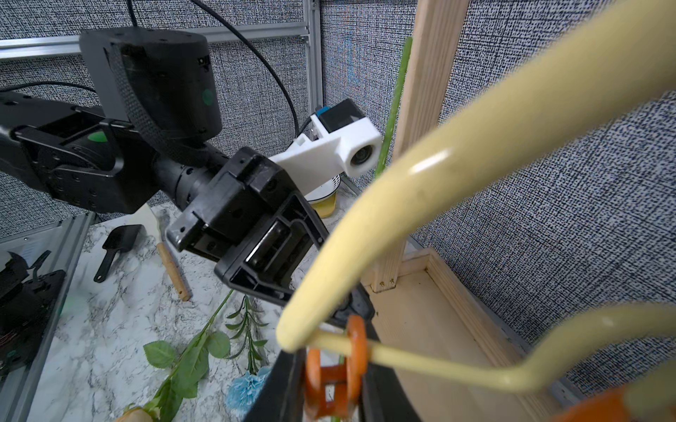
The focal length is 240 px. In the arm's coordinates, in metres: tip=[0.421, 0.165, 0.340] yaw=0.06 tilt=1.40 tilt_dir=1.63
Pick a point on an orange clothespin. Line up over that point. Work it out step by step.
Orange clothespin: at (336, 379)
Spot straight below the gripper: below the image
Error right in the image: about 0.001 m
Error up in the image: about -0.014 m (measured in the arm's xy plane; from this camera angle, the point appears above the landing spot)
Image right, in the arm's axes = (cos(yaw), sin(yaw)) = (cos(0.06), sin(0.06)) = (0.998, 0.060)
Image up, in the arm's axes = (-sin(yaw), cos(yaw)) = (-0.060, 0.998)
Move = error right * image right + error up * image up = 0.001 * (0.998, 0.060) + (-0.014) * (-0.060, 0.998) = (0.002, -0.014) m
Target = tip + move = (0.421, 0.165) + (0.002, -0.014) = (0.423, 0.151) m
Distance to move = sqrt(0.002^2 + (-0.014)^2) = 0.014 m
Lined up already (within 0.02 m)? 0.014 < 0.02, so yes
